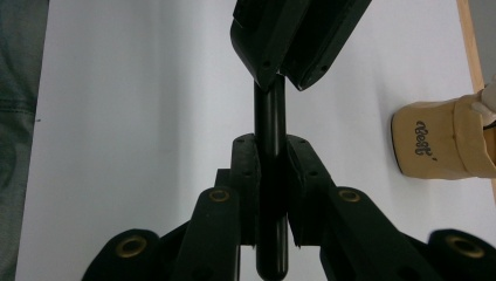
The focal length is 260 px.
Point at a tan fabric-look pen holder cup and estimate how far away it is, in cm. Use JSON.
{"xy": [443, 144], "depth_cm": 22.3}
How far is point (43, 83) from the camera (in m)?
0.145
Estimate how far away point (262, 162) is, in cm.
9.0
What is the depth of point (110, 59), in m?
0.163
